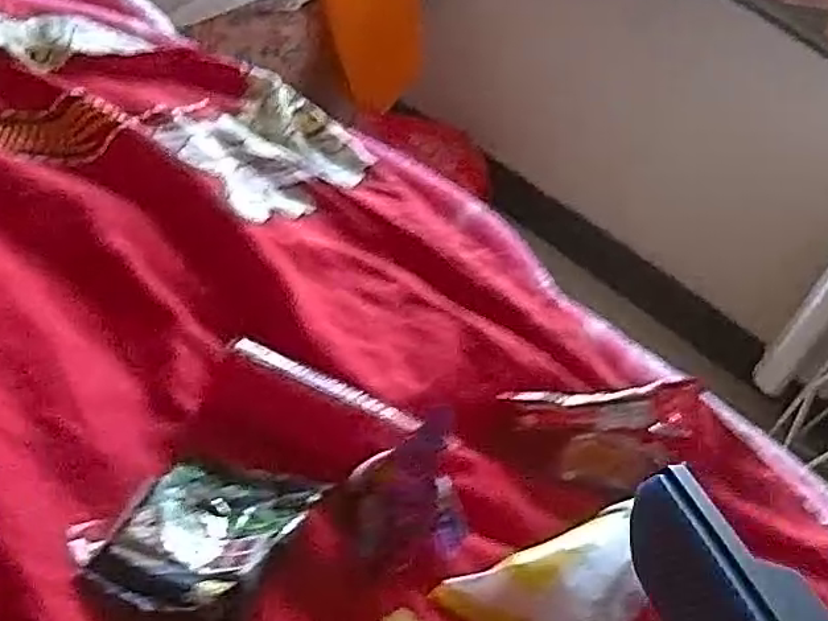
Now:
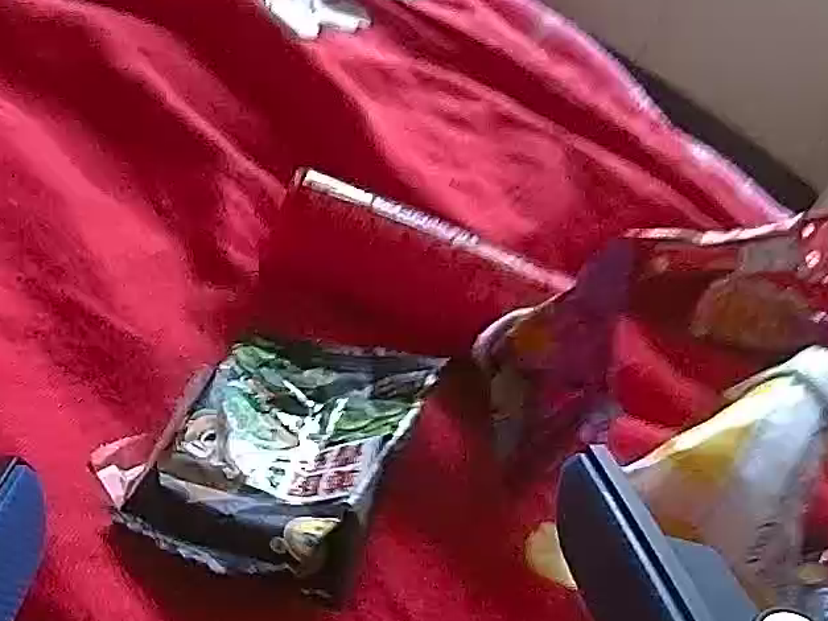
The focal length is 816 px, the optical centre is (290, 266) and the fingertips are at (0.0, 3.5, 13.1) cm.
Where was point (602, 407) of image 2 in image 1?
[449, 527]
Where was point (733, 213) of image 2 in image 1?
[606, 378]
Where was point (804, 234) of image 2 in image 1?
[661, 397]
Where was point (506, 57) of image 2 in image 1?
[423, 243]
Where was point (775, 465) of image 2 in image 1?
[598, 578]
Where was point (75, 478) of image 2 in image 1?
[55, 543]
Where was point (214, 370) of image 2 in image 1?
[157, 480]
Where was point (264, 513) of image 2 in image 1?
[182, 576]
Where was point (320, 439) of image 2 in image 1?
[229, 533]
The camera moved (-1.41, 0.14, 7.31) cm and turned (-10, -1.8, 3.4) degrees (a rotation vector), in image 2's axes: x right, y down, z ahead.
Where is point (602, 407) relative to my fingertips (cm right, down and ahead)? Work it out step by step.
Match in image 1: (449, 527)
Lens distortion: too large to triangulate
Estimated depth ≈ 16.9 cm
Right of the camera ≈ 6.9 cm
Down from the camera ≈ 3.1 cm
From the fingertips = (right, down, depth) − fingertips = (6.9, 3.1, 16.9) − (0.0, 3.5, 13.1) = (6.9, -0.4, 3.8) cm
Between the fingers? no
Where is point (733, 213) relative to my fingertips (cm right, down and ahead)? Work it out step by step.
Match in image 1: (606, 378)
Lens distortion: too large to triangulate
Estimated depth ≈ 29.3 cm
Right of the camera ≈ 17.8 cm
Down from the camera ≈ -2.1 cm
From the fingertips = (right, down, depth) − fingertips = (17.8, -2.1, 29.3) − (0.0, 3.5, 13.1) = (17.8, -5.6, 16.2) cm
Between the fingers? no
